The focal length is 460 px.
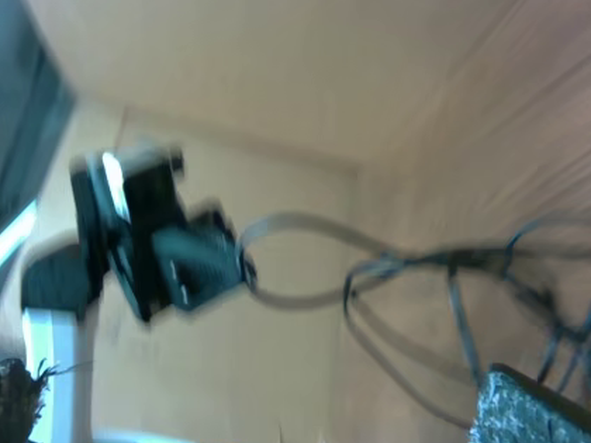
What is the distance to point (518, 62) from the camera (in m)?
0.572

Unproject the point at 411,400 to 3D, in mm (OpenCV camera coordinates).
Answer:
(167, 259, 676)

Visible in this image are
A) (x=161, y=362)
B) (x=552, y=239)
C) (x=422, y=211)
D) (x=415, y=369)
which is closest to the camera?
(x=552, y=239)

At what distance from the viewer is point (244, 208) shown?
4.045 feet

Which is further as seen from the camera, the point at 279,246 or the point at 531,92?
the point at 279,246

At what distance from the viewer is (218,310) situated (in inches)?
46.58

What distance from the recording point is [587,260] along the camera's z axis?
412mm

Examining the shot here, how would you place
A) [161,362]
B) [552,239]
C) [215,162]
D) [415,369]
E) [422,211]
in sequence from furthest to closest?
1. [215,162]
2. [161,362]
3. [422,211]
4. [415,369]
5. [552,239]

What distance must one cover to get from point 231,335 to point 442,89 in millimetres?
771

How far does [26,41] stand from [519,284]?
154.25 inches

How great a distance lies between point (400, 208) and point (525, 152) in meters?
0.349

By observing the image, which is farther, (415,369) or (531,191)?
(415,369)

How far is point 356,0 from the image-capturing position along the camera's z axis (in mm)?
666

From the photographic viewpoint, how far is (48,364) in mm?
401

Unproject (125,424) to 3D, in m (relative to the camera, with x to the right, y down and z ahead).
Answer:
(-0.421, 0.502, 1.104)

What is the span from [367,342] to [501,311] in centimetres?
42.0

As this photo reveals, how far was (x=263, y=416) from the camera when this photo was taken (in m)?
1.158

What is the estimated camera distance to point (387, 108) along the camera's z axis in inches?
36.65

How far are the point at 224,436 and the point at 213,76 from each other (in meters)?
0.865

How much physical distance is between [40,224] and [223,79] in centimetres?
62.8

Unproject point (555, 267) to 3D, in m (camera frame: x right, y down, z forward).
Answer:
(0.244, 0.044, 0.447)

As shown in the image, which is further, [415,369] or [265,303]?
[265,303]

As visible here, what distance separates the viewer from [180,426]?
1125 mm
